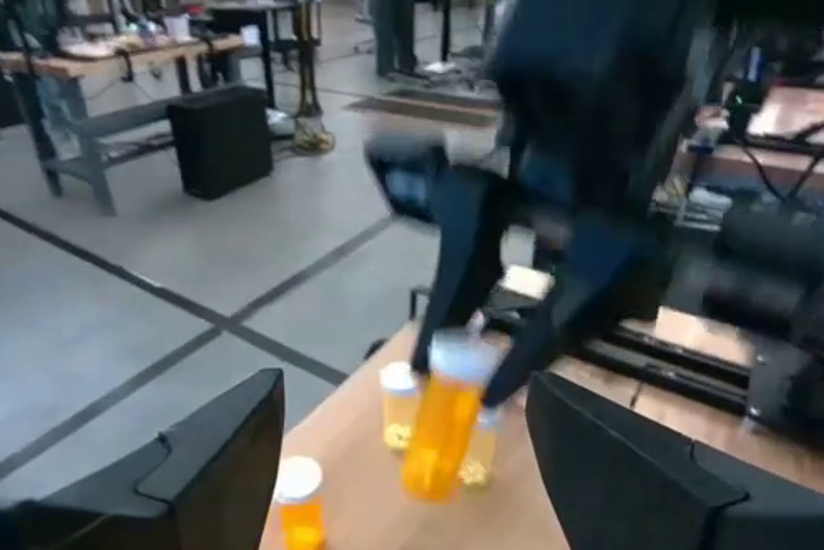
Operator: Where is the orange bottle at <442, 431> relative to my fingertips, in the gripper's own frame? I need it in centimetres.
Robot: 1.6 cm right / 5.1 cm down / 6.5 cm forward
